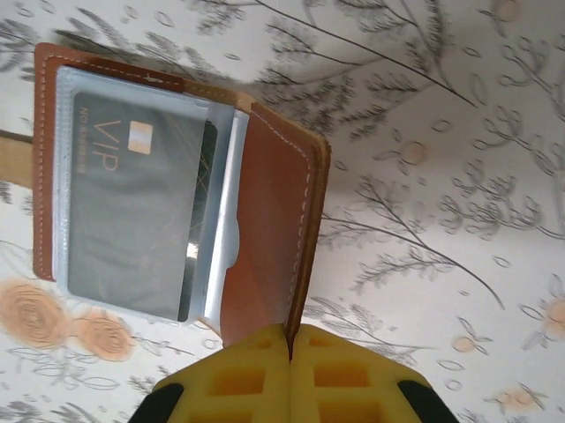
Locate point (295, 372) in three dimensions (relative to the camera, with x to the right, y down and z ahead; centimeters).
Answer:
(0.2, 3.1, 6.6)

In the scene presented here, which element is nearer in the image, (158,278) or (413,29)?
(413,29)

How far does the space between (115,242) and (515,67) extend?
16.6 cm

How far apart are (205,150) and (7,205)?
10.8 cm

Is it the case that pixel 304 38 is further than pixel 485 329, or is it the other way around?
pixel 485 329

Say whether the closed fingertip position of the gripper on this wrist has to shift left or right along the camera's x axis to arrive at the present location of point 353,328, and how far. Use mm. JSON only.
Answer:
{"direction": "right", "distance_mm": 30}

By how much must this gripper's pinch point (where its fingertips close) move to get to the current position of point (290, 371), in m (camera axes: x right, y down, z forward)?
(0.000, -0.004, -0.026)

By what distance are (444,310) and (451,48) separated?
10.6 centimetres

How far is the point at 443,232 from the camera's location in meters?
0.139

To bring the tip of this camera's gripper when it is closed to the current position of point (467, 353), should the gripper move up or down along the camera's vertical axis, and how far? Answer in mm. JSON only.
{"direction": "down", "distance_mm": 29}

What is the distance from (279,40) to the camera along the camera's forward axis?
126mm

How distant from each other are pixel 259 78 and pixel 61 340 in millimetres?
170

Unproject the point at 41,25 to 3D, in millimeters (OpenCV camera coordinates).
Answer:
(-97, -74, 135)

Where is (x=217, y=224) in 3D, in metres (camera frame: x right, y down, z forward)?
(-0.028, 0.005, 0.144)

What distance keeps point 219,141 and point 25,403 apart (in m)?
0.200

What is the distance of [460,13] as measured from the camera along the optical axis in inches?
4.59

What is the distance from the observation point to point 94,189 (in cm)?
13.7

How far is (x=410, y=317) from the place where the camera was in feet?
0.500

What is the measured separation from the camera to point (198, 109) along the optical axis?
12.5cm

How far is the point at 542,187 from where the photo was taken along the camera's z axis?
0.425 ft

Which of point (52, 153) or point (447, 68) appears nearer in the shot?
point (447, 68)

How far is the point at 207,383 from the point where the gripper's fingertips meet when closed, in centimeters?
3.4

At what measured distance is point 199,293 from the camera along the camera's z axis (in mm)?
153

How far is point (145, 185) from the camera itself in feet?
0.440

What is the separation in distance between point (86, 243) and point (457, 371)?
17.5 centimetres
